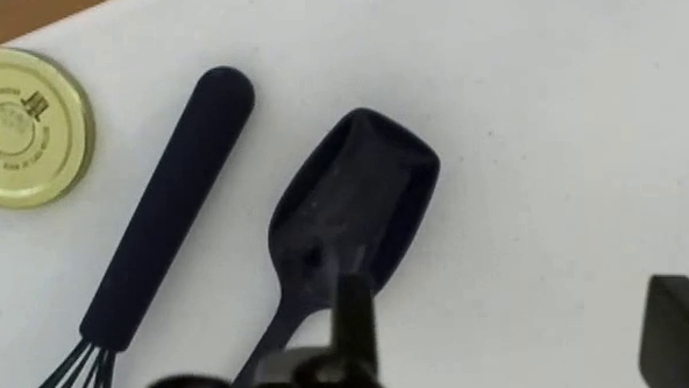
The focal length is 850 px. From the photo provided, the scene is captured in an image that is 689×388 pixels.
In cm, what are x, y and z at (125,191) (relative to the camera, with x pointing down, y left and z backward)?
(-0.1, 9.4, -36.8)

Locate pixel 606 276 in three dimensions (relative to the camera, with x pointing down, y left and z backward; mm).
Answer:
(35, -109, -352)

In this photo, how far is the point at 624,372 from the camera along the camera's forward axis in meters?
0.36

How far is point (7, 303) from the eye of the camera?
0.38 metres

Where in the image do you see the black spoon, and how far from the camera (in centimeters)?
(355, 203), 33.3 centimeters

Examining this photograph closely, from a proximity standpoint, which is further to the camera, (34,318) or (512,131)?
(34,318)

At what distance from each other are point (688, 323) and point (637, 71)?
212 millimetres

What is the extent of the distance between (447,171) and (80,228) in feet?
0.53

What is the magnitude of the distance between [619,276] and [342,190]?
122 mm

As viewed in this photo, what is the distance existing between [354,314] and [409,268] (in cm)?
22.1

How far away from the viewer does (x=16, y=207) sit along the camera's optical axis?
1.204 feet

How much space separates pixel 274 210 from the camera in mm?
362

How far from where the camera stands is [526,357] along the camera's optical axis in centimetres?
36.1

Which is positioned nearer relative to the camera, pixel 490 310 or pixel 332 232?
pixel 332 232

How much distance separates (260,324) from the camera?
37.1 cm

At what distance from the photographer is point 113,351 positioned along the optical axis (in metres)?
0.36

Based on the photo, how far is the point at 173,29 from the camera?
0.36 meters
